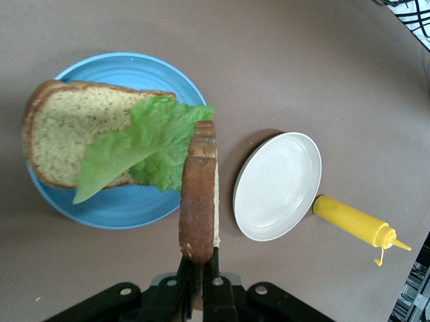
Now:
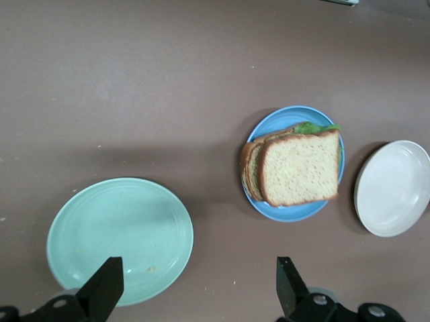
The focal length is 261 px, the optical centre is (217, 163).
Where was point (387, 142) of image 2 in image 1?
[281, 132]
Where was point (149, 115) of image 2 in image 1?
out of view
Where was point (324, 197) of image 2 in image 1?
hidden
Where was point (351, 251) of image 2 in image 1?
[221, 255]
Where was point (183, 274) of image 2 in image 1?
out of view
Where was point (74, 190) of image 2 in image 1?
out of view
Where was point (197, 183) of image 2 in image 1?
out of view
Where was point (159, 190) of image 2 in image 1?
out of view
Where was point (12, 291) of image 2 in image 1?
out of view
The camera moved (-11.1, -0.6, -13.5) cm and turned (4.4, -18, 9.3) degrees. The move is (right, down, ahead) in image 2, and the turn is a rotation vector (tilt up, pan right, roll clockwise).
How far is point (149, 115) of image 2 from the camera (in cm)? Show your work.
In image 1: out of view, so can't triangulate
Estimated depth ~ 38.1 cm
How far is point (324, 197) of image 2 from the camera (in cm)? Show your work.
In image 1: hidden, so can't triangulate
Estimated depth ~ 42.0 cm
